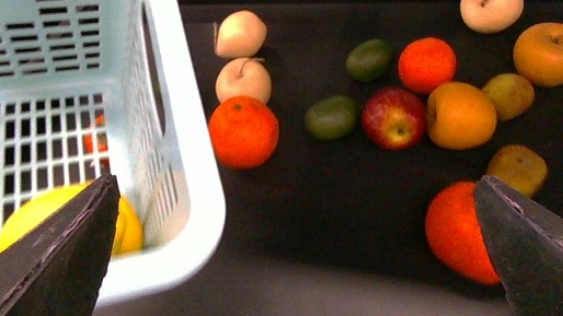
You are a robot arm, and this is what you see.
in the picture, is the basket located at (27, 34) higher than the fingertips Yes.
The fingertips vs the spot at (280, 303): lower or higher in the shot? In the shot, the fingertips appear higher than the spot at (280, 303).
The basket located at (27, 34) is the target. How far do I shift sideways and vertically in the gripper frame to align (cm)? It's 20.8 cm left and 7.4 cm down.
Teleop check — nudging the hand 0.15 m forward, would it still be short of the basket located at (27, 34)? Yes.
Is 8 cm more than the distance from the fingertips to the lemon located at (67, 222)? Yes.
